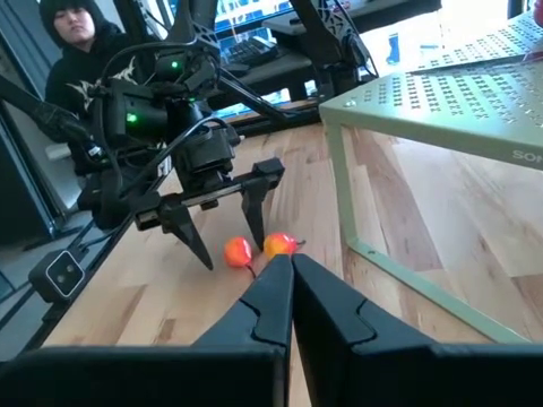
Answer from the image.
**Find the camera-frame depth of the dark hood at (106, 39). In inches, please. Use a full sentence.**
The dark hood at (106, 39) has a depth from the camera of 57.7 in.

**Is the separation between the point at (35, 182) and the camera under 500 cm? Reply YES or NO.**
YES.

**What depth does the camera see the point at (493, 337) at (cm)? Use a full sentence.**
The camera is separated from the point at (493, 337) by 26.2 cm.

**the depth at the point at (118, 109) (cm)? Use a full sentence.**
The point at (118, 109) is at a depth of 37.0 cm.

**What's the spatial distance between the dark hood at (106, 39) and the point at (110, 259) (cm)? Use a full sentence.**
Measured in 3D, the distance from the dark hood at (106, 39) to the point at (110, 259) is 131.0 cm.

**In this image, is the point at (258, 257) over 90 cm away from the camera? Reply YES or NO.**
NO.

